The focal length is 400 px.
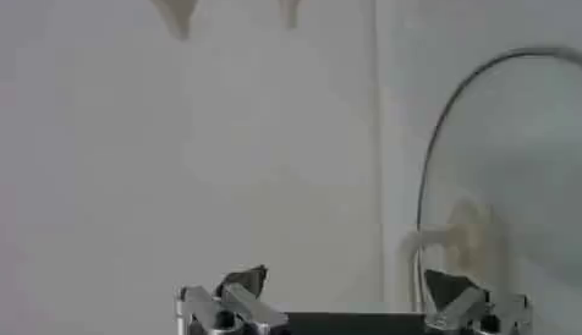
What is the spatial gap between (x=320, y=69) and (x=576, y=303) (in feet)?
1.246

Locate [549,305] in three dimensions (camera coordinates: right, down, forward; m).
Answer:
(0.140, 0.074, 0.204)

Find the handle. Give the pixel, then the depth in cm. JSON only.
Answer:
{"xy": [466, 231], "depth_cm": 28.5}

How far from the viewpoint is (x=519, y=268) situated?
228 mm

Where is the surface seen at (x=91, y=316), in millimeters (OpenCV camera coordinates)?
(-241, 180, 505)

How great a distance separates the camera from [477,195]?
271 millimetres

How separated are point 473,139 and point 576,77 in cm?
9.9

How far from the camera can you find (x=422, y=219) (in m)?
0.370

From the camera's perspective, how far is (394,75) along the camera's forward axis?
0.429 m

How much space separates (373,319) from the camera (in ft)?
0.432

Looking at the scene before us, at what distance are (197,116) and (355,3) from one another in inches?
9.31

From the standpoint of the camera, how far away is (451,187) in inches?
12.15

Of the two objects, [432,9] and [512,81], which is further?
[432,9]

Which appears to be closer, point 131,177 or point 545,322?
point 545,322

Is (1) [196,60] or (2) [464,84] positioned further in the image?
(1) [196,60]

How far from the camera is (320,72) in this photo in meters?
0.498

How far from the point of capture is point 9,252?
19.38 inches

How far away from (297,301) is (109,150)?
29.5cm
